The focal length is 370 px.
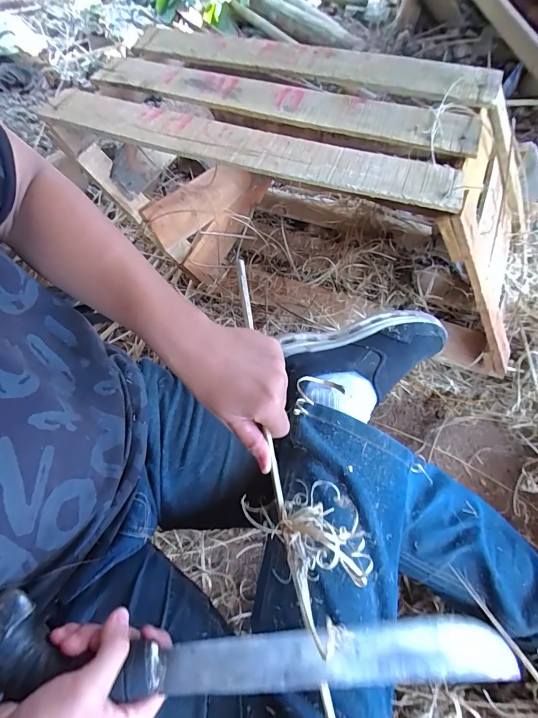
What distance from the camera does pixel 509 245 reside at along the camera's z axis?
0.68 m

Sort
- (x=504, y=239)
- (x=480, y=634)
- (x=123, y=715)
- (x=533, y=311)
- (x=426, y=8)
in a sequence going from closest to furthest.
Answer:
(x=123, y=715) < (x=480, y=634) < (x=504, y=239) < (x=533, y=311) < (x=426, y=8)

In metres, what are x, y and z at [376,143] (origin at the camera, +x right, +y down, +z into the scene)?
(0.152, -0.305, 0.517)

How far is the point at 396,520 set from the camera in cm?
41.7

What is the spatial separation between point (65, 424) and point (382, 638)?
11.68 inches

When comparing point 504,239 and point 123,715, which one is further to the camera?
point 504,239

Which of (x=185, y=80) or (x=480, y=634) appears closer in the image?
(x=480, y=634)

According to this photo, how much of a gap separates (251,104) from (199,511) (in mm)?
582

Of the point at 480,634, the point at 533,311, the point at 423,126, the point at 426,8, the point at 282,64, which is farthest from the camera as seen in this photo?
the point at 426,8

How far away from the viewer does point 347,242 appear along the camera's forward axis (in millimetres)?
780

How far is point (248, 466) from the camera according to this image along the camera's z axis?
426 millimetres

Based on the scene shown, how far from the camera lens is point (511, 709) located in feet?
1.63

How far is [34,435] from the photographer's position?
10.76 inches

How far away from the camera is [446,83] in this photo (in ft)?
1.80

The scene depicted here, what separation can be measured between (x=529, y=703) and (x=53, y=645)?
0.60m

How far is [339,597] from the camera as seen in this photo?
0.34 m

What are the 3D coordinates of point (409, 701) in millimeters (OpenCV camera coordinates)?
(174, 428, 477)

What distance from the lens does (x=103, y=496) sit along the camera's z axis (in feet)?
1.11

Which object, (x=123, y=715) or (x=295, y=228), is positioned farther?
(x=295, y=228)

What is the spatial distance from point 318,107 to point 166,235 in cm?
33.0

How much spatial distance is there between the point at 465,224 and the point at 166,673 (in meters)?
0.52

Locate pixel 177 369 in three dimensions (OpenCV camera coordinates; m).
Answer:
(-0.078, 0.009, 0.308)

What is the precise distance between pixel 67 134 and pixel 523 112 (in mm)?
1240
